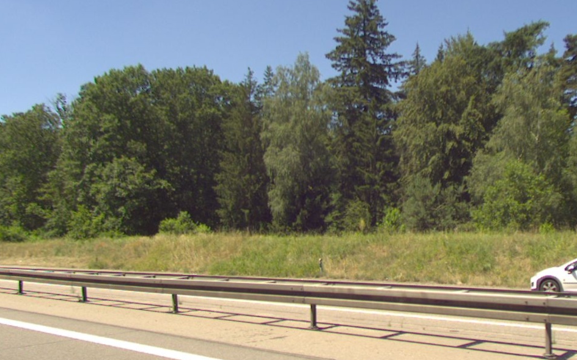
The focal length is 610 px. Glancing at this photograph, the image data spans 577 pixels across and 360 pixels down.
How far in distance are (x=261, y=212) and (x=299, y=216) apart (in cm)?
584

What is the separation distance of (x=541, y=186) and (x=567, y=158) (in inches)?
497

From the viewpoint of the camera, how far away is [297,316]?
1167cm

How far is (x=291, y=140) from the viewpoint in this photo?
6202 centimetres

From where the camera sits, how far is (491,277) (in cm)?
2820

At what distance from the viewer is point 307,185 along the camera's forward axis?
6362 centimetres

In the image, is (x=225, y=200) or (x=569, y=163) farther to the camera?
(x=225, y=200)

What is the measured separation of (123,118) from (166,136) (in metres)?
5.98

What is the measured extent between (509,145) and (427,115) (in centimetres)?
1198

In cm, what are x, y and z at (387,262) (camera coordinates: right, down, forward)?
(556, 446, 3359)

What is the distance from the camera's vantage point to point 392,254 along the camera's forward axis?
34.2m

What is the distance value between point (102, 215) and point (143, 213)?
5082 millimetres

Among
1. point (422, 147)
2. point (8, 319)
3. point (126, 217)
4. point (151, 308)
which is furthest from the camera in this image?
point (126, 217)

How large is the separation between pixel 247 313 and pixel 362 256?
24302 millimetres

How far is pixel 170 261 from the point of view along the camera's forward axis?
157ft

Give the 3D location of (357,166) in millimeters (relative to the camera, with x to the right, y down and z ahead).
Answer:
(7256, -1292, 62973)

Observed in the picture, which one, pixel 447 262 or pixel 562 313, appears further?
pixel 447 262

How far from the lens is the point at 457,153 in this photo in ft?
176

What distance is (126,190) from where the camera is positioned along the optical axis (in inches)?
3013

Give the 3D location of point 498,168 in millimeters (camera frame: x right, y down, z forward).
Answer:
(16011, -862, 45557)

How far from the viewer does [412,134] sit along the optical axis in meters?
55.0

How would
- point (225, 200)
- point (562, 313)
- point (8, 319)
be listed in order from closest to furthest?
point (562, 313)
point (8, 319)
point (225, 200)

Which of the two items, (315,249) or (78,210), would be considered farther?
(78,210)
